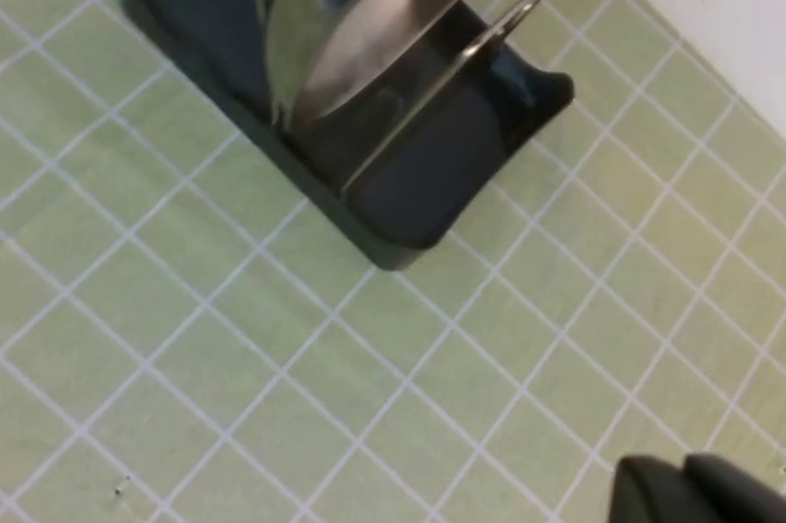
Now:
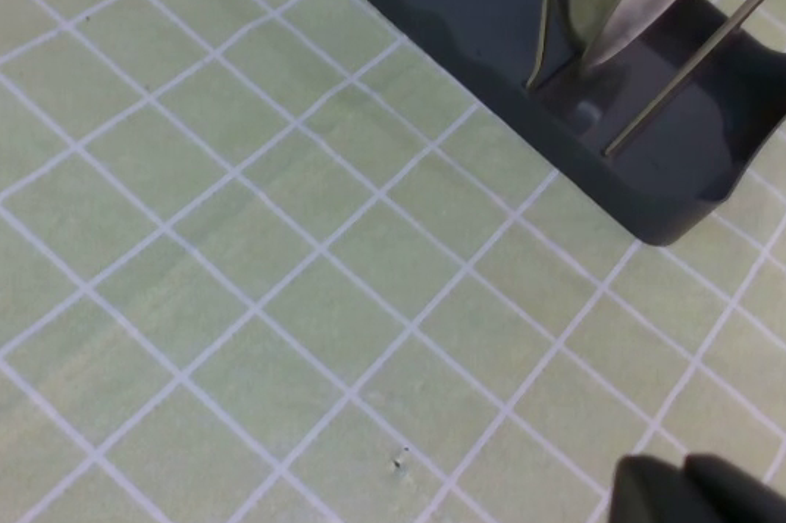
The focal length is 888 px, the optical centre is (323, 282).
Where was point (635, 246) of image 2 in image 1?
[370, 272]
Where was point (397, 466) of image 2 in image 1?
[117, 493]
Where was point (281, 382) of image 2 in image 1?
[15, 424]
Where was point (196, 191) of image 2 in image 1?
out of view
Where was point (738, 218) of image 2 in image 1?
[476, 236]
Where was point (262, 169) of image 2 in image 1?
[12, 215]
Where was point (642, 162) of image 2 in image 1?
[392, 185]
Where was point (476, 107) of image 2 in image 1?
[236, 136]
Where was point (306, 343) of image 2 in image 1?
[42, 385]
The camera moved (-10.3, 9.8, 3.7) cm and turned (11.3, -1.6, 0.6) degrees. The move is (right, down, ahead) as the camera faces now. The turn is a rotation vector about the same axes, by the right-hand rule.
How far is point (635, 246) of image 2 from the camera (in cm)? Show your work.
Same point in image 1: (370, 272)
Lens distortion: small
With the camera's turn undone = (370, 272) rotated by (-11.3, 1.6, -0.6) degrees = (397, 449)
Shift in x = 397 - 635 = -238 px
Pixels from centre = 397 - 323 = 74 px
Depth = (focal length × move right - pixels from centre × move ahead) / shift = (888 × (-10.3) - 74 × 3.7) / (-238) = (-9146.4 - 273.8) / (-238) = -9420.2 / (-238) = 39.6 cm
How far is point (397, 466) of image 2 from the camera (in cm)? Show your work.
Same point in image 1: (117, 493)
Lens distortion: small
With the camera's turn undone = (117, 493) rotated by (-11.3, 1.6, -0.6) degrees = (133, 690)
Shift in x = 133 - 397 = -264 px
Pixels from centre = 133 - 323 = -190 px
Depth = (focal length × move right - pixels from centre × move ahead) / shift = (888 × (-10.3) - (-190) × 3.7) / (-264) = (-9146.4 - (-703)) / (-264) = -8443.4 / (-264) = 32.0 cm
